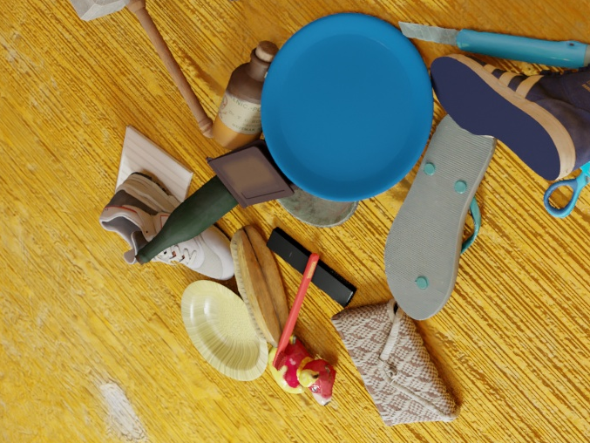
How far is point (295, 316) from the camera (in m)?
1.159
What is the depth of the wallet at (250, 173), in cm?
108.1
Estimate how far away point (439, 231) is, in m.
0.933
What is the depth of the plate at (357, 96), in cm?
96.2
